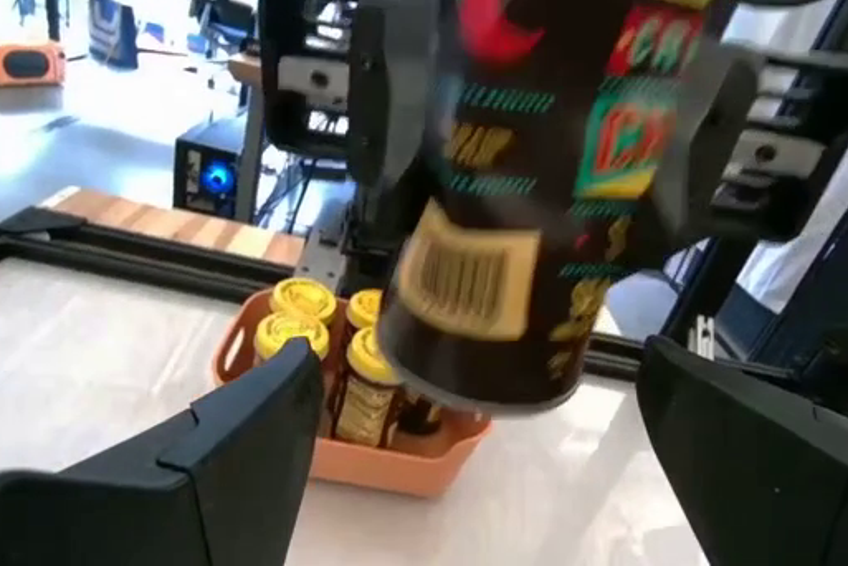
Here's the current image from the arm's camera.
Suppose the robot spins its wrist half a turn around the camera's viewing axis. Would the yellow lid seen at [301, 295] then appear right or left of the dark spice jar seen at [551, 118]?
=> right
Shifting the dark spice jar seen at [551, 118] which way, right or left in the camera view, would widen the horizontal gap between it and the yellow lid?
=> right
